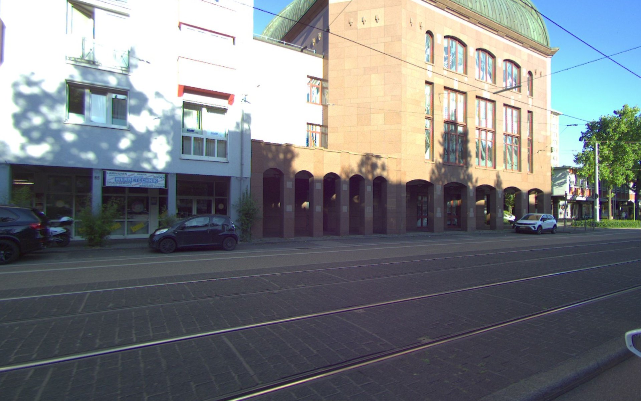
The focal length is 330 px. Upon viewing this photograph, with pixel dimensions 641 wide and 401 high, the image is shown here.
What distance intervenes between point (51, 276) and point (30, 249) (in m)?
2.05

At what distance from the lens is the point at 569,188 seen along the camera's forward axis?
4924 cm

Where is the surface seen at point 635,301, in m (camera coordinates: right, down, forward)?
(5.33, 1.61, 5.61)

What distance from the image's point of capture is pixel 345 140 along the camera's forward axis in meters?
22.3

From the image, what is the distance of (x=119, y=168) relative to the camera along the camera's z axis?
45.1ft

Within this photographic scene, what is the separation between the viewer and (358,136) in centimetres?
2209

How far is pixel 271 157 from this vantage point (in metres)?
17.1

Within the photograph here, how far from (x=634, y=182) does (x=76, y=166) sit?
70.4 m

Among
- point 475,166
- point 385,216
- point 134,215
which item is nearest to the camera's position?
point 134,215

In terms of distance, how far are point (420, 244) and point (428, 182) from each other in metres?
7.99

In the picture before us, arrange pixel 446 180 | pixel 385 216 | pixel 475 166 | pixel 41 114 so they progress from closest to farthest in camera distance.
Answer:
pixel 41 114, pixel 385 216, pixel 446 180, pixel 475 166

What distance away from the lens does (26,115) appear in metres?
12.3

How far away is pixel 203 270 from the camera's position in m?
9.36

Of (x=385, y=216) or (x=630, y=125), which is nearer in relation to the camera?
(x=385, y=216)

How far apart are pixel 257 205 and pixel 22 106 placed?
31.9ft

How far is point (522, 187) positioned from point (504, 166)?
2942mm

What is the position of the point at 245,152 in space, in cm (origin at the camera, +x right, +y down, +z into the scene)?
(-387, -244, 1649)

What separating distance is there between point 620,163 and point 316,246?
5267 centimetres

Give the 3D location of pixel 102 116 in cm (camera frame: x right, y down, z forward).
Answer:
(-915, -345, 1366)

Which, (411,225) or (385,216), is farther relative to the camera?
(411,225)

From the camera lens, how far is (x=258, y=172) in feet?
55.1

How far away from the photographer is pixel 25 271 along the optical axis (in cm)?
1002

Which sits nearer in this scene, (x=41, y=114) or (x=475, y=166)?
(x=41, y=114)
